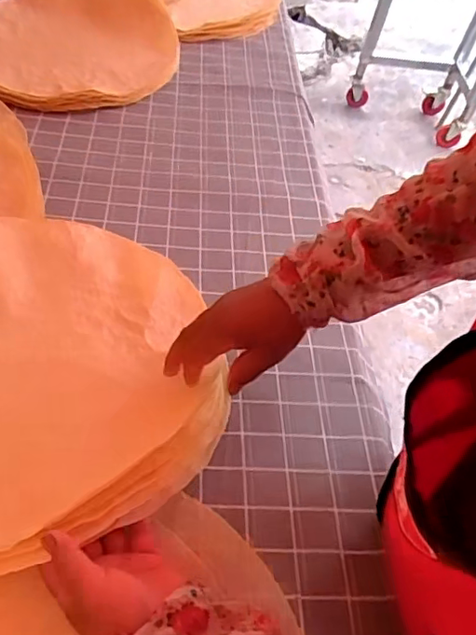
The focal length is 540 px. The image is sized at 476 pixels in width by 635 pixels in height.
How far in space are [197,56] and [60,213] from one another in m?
0.448

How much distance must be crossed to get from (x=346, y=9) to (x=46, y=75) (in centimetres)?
218.0

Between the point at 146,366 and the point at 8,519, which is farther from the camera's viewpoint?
the point at 146,366

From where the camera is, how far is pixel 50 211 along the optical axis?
64.8cm

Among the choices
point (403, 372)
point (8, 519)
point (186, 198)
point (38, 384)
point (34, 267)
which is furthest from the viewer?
point (403, 372)

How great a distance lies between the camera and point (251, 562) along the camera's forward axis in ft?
1.470

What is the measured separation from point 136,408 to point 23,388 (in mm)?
111

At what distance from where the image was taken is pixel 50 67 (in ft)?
2.648

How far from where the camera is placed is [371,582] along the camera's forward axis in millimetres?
458

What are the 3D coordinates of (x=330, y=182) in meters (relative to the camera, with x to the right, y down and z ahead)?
(0.310, -0.473, 1.928)

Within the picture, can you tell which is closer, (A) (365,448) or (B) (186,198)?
(A) (365,448)

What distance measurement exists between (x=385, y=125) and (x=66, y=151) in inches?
67.84

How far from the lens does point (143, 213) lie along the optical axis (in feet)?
2.218

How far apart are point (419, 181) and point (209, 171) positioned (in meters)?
0.381

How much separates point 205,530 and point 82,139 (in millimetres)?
556

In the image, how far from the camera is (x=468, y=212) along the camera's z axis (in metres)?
0.408

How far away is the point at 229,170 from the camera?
2.469 feet

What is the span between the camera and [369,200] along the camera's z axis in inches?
73.68

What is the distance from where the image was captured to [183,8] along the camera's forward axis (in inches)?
38.62

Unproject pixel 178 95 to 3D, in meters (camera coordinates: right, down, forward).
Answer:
(-0.098, -0.351, 0.849)

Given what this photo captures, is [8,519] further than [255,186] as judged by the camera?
No

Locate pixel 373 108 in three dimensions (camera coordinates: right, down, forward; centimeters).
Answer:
(54.1, -86.1, 229.3)

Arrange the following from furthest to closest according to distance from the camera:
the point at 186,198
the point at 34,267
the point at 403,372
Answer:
the point at 403,372 → the point at 186,198 → the point at 34,267
